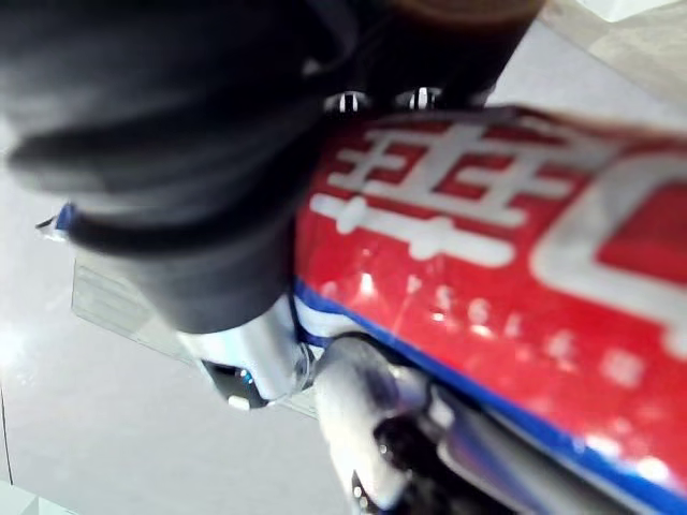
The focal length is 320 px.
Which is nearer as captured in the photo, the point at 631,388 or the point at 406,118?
the point at 631,388

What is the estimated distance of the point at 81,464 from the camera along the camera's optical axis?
79.6 centimetres

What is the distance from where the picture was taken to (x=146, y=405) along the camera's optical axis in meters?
0.687

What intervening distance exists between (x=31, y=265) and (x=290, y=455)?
62.5cm

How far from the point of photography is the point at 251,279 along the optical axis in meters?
0.084

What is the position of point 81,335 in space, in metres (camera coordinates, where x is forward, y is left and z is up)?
(0.646, 0.503, -0.132)

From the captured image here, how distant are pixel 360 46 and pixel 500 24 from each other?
36mm

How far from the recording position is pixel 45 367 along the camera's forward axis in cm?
69.3

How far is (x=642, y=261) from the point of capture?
4.1 centimetres

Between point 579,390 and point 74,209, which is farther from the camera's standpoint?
point 74,209

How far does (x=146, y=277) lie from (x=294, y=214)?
39 millimetres

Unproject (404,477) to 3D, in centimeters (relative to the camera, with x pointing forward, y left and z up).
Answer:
(6.1, -1.3, -4.0)

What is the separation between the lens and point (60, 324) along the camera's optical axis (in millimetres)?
644

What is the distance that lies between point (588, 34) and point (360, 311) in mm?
430

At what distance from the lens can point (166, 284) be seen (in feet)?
0.267

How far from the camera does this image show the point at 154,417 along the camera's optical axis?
696mm

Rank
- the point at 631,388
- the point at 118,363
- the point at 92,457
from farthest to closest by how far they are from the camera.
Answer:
the point at 92,457 → the point at 118,363 → the point at 631,388

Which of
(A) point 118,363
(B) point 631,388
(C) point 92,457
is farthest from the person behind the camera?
(C) point 92,457

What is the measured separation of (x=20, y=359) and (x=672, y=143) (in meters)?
0.996

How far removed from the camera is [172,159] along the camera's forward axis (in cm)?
5.6

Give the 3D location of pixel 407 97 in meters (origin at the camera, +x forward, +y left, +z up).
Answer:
(0.082, -0.019, 0.043)

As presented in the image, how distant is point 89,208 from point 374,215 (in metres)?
0.057

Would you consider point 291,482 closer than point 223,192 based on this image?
No
